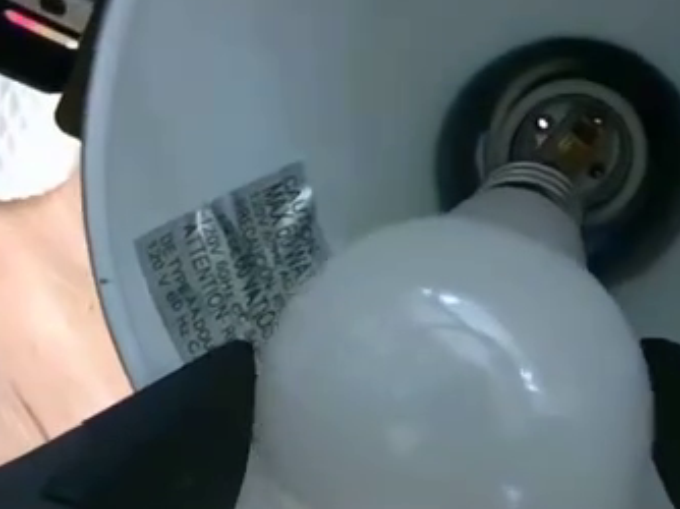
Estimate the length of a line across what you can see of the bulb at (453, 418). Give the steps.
Physical span ≈ 5.5 cm
Edge pixels: (290, 507), (627, 326)
Span in pixels = √((627 - 290)² + (507 - 326)²) = 383 px
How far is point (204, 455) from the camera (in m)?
0.08
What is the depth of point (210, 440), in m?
0.09
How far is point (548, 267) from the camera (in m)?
0.10
